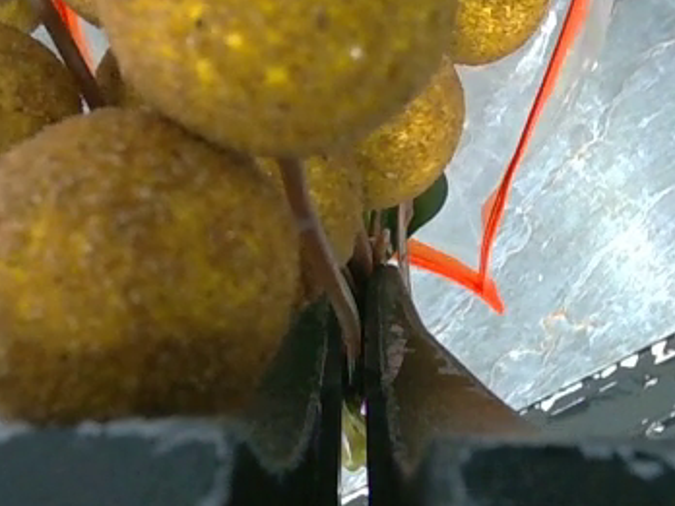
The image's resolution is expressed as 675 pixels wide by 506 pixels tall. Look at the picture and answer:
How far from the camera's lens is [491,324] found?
39.8cm

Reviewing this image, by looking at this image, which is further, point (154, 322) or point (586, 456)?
point (154, 322)

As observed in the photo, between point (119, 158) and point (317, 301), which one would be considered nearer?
point (119, 158)

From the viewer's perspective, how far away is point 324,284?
10.9 centimetres

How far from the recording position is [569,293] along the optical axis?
0.392 m

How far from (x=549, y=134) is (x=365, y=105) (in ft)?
1.073

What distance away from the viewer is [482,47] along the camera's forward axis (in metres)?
0.124

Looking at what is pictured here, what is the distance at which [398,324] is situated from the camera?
109mm

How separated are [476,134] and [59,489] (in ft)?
1.142

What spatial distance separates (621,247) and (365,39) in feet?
1.177

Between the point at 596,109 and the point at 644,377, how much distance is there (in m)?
0.149

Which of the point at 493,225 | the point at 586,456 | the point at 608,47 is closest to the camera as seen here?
the point at 586,456

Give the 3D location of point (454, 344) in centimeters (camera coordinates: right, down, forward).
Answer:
(6.2, 4.7, 40.2)

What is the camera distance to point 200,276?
0.199 feet

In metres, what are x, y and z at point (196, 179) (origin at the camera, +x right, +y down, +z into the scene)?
(-0.011, -0.006, 0.062)

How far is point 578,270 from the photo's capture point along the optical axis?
1.273 feet

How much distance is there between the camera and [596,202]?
0.376 metres
